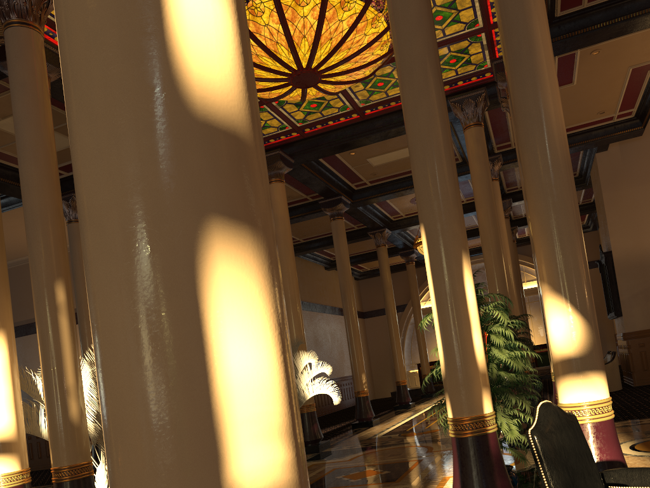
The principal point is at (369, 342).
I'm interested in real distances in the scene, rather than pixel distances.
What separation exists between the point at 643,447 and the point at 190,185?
6.71m

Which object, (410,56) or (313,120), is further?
(313,120)

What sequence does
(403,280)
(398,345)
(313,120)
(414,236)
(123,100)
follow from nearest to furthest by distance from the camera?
(123,100) < (313,120) < (398,345) < (414,236) < (403,280)

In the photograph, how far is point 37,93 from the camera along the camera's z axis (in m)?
5.55

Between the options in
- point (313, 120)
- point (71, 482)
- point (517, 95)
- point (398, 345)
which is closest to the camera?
point (517, 95)

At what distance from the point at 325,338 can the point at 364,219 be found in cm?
683

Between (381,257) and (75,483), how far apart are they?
1374 centimetres

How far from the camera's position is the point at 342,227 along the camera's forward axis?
14162 mm

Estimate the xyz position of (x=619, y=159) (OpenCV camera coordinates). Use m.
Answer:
(6.16, -4.54, 13.69)

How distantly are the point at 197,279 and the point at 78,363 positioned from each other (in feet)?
17.5

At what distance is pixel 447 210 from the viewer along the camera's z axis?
13.7ft

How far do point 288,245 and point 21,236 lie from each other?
8.55 metres

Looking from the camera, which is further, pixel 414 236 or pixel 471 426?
pixel 414 236

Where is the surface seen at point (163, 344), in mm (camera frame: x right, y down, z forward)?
(-323, 4, 869)

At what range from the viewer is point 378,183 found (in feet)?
47.4

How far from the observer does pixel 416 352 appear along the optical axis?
26.6m

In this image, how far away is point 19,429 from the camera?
18.7ft

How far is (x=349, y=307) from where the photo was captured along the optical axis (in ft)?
46.0

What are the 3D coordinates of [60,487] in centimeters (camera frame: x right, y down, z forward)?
(-293, 139, 528)

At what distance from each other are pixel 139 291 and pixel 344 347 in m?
23.3

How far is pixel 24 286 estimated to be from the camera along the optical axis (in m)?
16.5

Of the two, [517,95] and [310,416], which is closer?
[517,95]

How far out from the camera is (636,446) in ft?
21.5
